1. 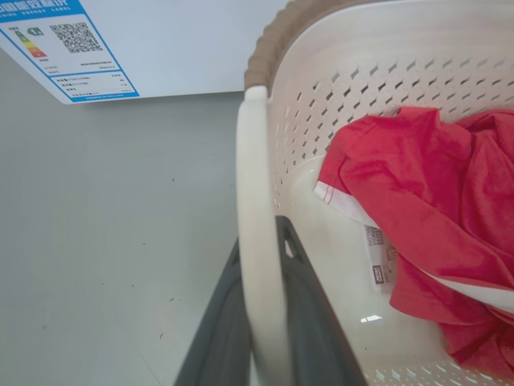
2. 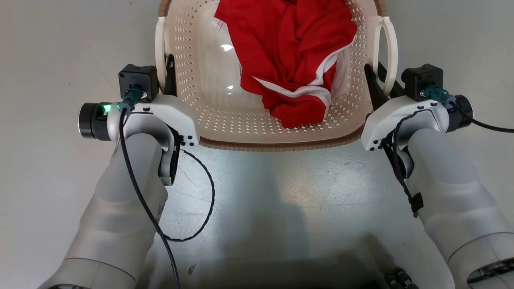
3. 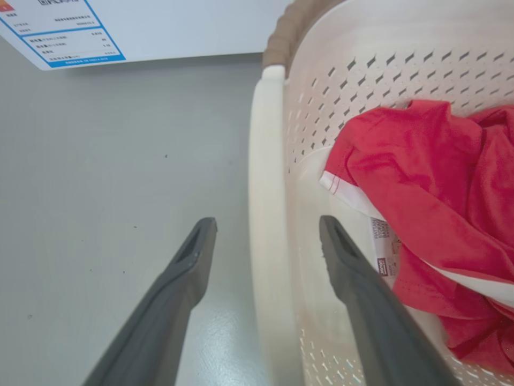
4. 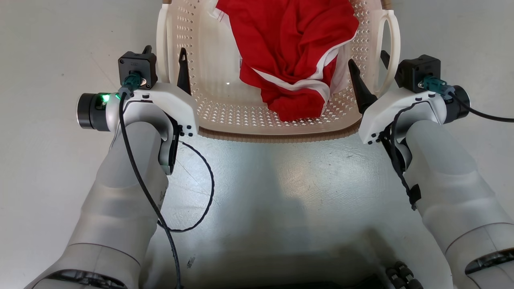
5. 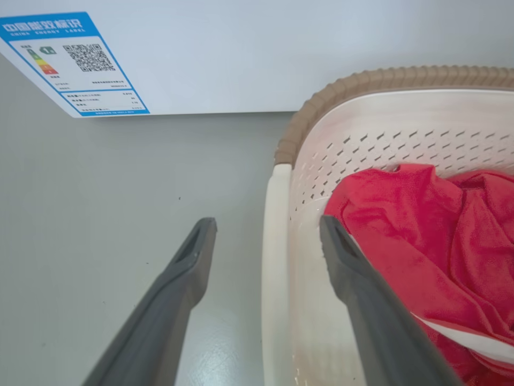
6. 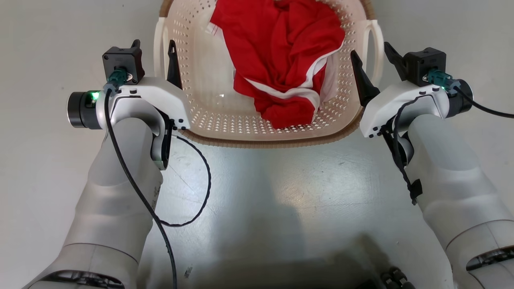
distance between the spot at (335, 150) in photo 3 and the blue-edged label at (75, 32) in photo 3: 234 millimetres
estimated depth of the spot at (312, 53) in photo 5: 220 millimetres
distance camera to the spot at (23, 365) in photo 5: 250 millimetres
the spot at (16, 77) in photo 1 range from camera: 301 millimetres
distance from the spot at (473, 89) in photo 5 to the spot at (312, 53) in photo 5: 123 millimetres
